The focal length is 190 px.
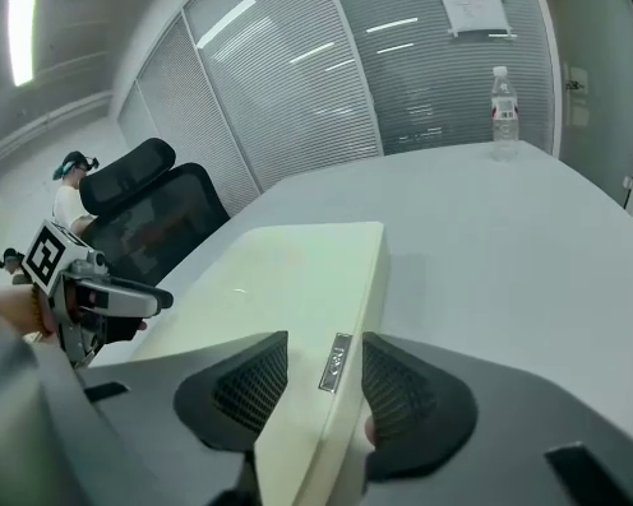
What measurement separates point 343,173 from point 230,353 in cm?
63.9

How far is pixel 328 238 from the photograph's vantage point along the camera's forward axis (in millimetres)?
227

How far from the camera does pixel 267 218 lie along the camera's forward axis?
52.6 centimetres

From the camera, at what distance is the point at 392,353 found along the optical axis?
0.264ft

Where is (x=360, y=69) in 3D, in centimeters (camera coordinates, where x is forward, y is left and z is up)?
(78.8, -23.0, 100.2)

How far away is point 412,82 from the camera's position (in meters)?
0.74

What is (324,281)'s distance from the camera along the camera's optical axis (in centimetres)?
17.4

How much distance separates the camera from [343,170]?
66.0 cm

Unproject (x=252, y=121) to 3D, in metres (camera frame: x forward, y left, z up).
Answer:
(1.237, 0.491, 0.973)

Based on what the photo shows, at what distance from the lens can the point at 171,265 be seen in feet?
1.88

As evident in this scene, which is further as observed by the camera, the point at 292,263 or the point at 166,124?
the point at 166,124

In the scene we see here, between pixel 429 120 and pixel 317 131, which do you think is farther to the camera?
pixel 317 131

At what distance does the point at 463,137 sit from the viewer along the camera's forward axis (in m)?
0.81

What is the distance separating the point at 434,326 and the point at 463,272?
7.8 centimetres

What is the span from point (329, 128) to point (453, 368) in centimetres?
132.6

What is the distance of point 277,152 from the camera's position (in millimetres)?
1336

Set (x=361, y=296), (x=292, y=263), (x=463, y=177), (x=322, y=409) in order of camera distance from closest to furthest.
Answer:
1. (x=322, y=409)
2. (x=361, y=296)
3. (x=292, y=263)
4. (x=463, y=177)

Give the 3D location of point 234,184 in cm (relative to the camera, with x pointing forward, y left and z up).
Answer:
(170.7, 78.7, 64.7)

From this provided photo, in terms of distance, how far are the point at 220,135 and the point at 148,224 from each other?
129.4 cm

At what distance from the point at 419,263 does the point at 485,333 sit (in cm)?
11.2

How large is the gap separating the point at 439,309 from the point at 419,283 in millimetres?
39

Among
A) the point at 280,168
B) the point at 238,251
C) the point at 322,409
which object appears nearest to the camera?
the point at 322,409

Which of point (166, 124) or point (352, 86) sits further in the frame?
point (166, 124)
